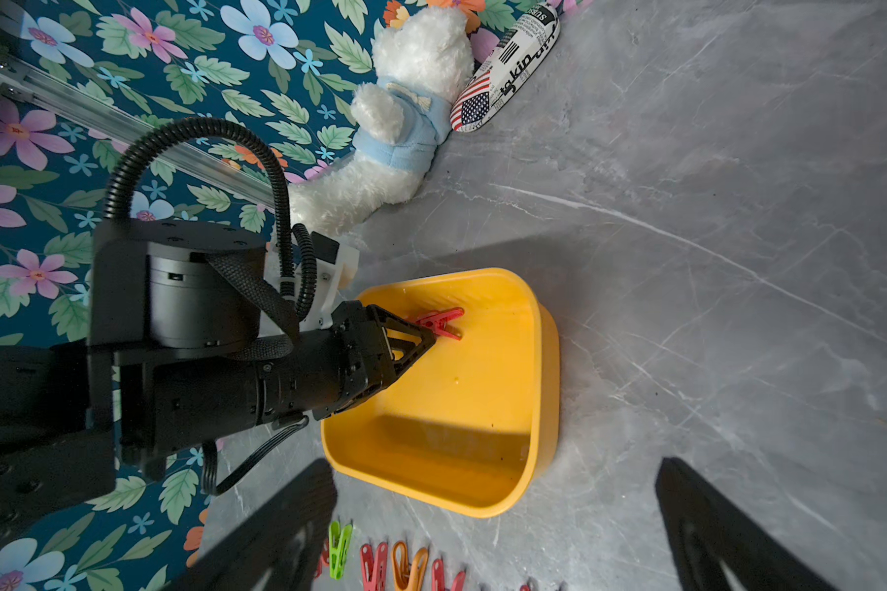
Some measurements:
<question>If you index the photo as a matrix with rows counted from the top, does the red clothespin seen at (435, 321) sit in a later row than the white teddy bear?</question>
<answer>Yes.</answer>
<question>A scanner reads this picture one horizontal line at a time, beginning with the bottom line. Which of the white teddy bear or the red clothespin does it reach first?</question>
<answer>The red clothespin.</answer>
